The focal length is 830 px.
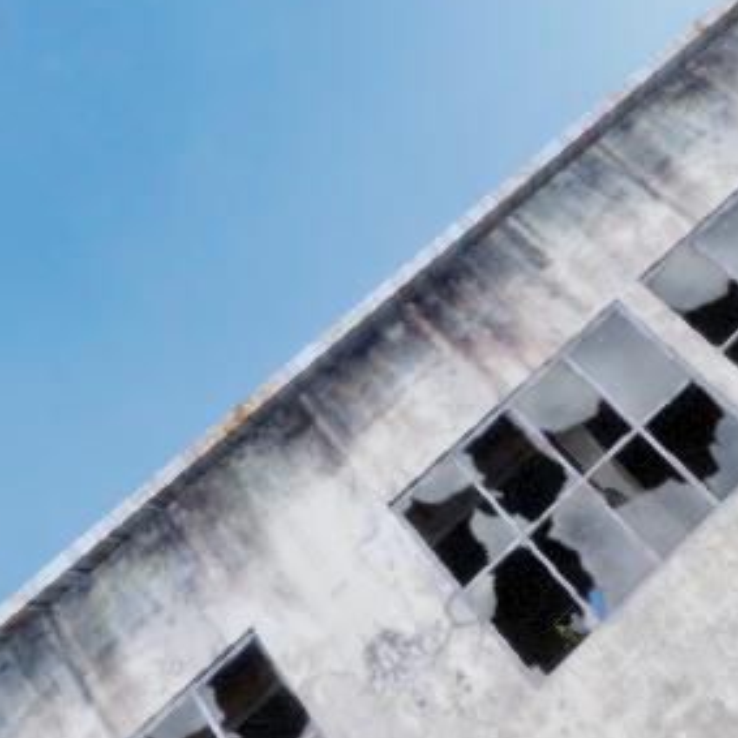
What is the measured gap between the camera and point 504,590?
27.1 m

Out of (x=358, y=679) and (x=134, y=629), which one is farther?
(x=134, y=629)

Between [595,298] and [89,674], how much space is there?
24.0ft

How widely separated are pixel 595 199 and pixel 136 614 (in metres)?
7.54

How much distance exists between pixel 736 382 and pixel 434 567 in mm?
4066

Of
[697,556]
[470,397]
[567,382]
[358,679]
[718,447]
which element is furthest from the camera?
[718,447]

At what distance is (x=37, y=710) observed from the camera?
10470mm

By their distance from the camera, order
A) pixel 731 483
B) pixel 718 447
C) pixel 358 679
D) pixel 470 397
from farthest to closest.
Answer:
pixel 731 483
pixel 718 447
pixel 470 397
pixel 358 679

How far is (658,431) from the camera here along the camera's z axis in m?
24.4

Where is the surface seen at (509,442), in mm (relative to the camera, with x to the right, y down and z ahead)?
(2232, 1087, 12799)

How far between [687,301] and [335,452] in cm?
623

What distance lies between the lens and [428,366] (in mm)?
10467

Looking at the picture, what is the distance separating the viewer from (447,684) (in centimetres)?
912

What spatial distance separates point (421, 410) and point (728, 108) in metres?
5.79

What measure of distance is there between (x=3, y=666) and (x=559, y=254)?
8.20 m

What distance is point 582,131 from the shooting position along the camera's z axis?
10491 millimetres

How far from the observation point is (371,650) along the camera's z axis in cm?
950

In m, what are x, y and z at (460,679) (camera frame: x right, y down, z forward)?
(1.03, 3.25, 9.10)

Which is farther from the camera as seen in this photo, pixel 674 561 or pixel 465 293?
pixel 465 293

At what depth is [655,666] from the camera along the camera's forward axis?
8.51 meters

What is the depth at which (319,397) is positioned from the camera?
10774mm

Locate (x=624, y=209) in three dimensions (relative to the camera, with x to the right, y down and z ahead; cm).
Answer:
(336, -209, 1039)

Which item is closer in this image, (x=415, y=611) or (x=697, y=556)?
(x=697, y=556)
